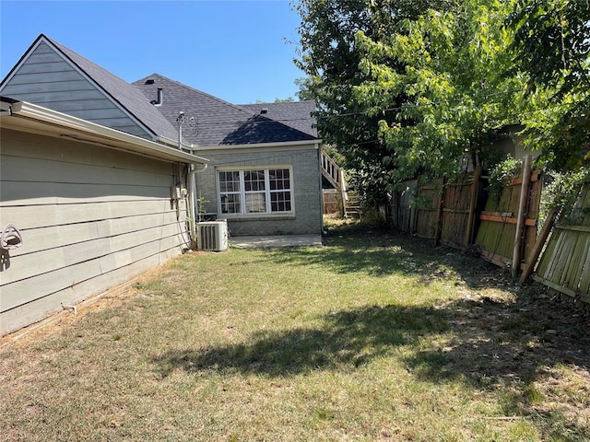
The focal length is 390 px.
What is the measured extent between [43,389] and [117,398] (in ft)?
2.24

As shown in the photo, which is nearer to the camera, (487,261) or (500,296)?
(500,296)

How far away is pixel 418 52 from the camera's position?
936 centimetres

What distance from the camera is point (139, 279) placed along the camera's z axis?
23.1 feet

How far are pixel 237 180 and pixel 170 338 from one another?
30.8 ft

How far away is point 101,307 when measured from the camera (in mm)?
5465

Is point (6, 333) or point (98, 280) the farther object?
point (98, 280)

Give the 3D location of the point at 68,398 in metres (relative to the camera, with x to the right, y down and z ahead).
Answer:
(-1.75, 1.37, 3.00)

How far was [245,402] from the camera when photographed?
288 centimetres

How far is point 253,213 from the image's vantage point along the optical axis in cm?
1320

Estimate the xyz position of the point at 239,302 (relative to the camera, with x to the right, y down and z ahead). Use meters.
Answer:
(-0.79, 1.15, 5.48)

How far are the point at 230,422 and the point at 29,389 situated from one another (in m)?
1.79

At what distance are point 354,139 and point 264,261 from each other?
7154 millimetres

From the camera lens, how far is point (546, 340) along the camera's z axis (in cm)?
384

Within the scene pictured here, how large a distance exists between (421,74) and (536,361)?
252 inches

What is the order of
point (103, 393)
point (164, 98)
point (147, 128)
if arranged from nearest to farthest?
point (103, 393)
point (147, 128)
point (164, 98)

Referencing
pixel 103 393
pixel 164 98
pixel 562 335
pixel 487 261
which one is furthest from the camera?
pixel 164 98

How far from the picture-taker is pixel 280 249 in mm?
10234

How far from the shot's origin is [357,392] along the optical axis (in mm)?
2967

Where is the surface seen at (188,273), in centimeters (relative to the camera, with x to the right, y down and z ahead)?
(-204, 102, 746)

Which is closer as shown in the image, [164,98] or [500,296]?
[500,296]

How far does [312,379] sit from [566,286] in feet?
11.1

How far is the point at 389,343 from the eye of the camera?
3.87 metres
